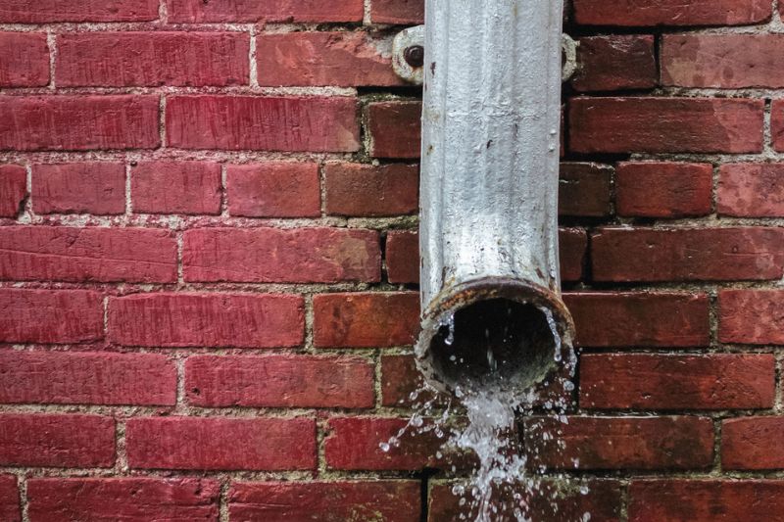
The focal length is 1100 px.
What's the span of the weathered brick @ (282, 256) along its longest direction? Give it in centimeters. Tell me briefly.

About 20.4 cm, I think.

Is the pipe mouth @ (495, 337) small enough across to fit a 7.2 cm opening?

No.

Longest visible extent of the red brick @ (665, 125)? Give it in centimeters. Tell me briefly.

Maybe 19.7 cm.

